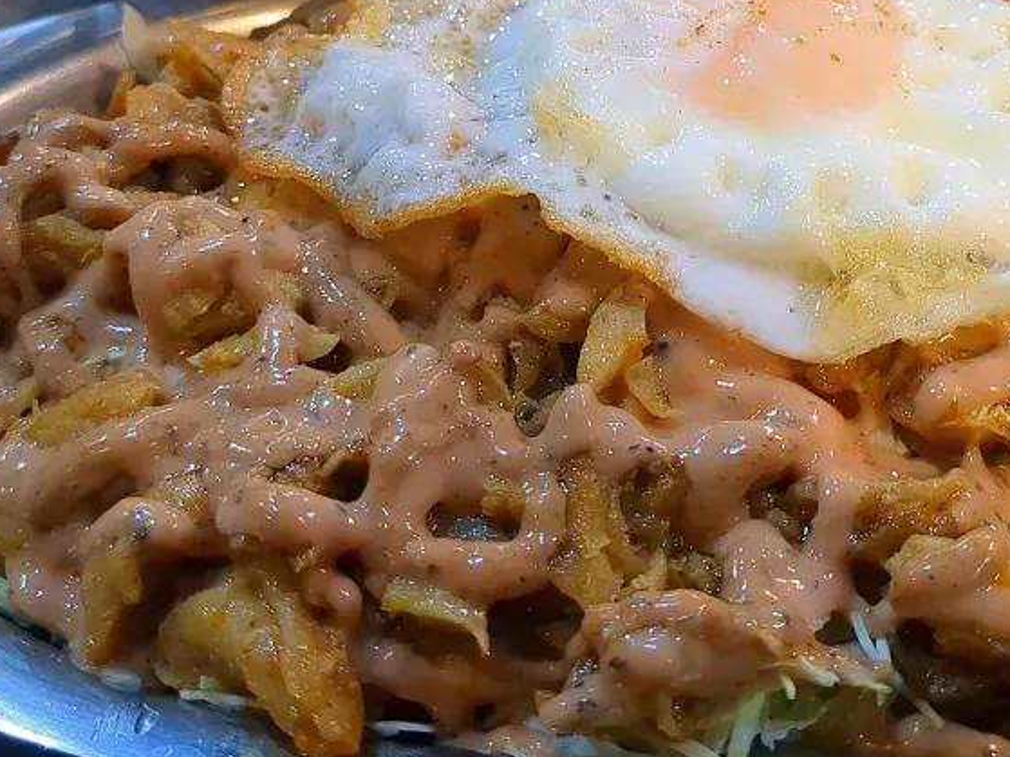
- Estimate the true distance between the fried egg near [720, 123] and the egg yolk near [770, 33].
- 14 millimeters
